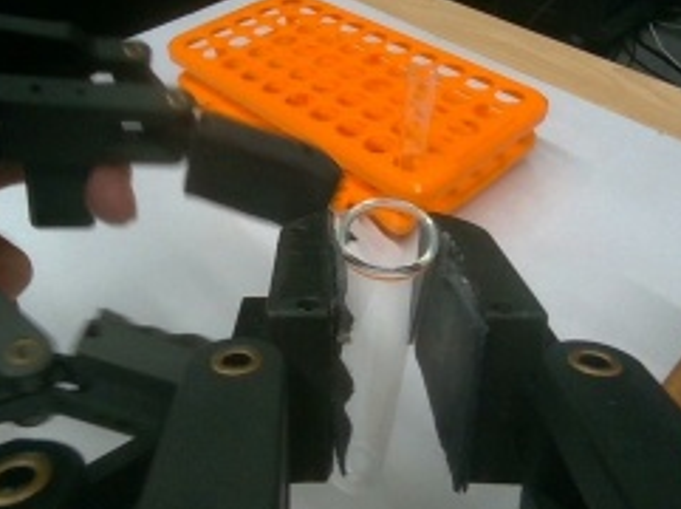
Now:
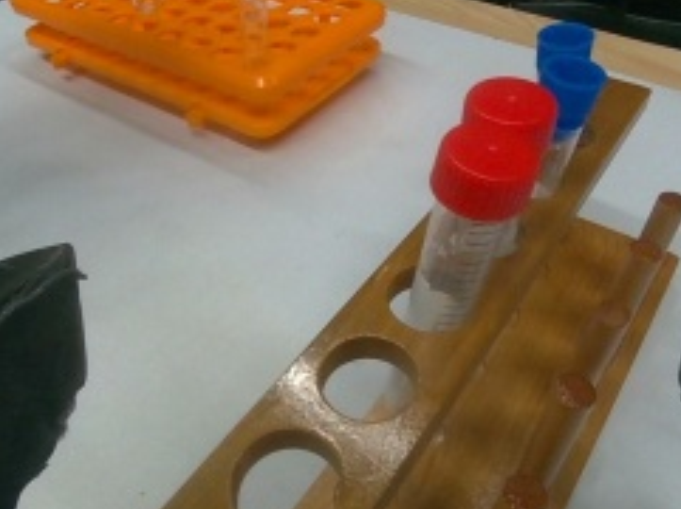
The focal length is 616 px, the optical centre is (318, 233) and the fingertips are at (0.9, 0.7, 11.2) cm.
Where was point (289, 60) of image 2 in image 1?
[447, 161]
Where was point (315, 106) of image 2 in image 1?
[460, 204]
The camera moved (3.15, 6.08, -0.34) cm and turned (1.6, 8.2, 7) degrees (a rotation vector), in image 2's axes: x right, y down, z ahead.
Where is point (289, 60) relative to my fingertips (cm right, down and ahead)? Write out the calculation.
In image 1: (447, 161)
Lens distortion: small
Without the rotation = (447, 161) rotated by (-1.6, -8.2, -7) degrees = (349, 170)
Shift in y = 170 - 60 = 110 px
Pixels from centre = 170 - 233 = -63 px
Depth = (focal length · move down - pixels from centre · move ahead) / shift = (616 · 6.08 - (-63) · (-0.34)) / 110 = (3745.28 - 21.42) / 110 = 3723.86 / 110 = 33.9 cm
Right of the camera = (x - centre x) · depth / focal length = (289 - 318) · 33.9 / 616 = -1.6 cm
Down from the camera = (y - centre y) · depth / focal length = (60 - 233) · 33.9 / 616 = -9.5 cm
Offset = (right, down, depth) - fingertips = (-1.6, -9.5, 33.9) - (0.9, 0.7, 11.2) = (-2.5, -10.2, 22.7) cm
Between the fingers? no
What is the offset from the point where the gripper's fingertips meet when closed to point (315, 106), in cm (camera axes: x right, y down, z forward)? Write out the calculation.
In image 1: (460, 204)
Lens distortion: small
Without the rotation = (460, 204) rotated by (-1.6, -8.2, -7) degrees = (366, 210)
Shift in y = 210 - 106 = 104 px
Pixels from centre = 210 - 233 = -23 px
Depth = (focal length · move down - pixels from centre · move ahead) / shift = (616 · 6.08 - (-23) · (-0.34)) / 104 = (3745.28 - 7.82) / 104 = 3737.46 / 104 = 35.9 cm
Right of the camera = (x - centre x) · depth / focal length = (315 - 318) · 35.9 / 616 = -0.2 cm
Down from the camera = (y - centre y) · depth / focal length = (106 - 233) · 35.9 / 616 = -7.4 cm
Offset = (right, down, depth) - fingertips = (-0.2, -7.4, 35.9) - (0.9, 0.7, 11.2) = (-1.1, -8.1, 24.7) cm
Between the fingers? no
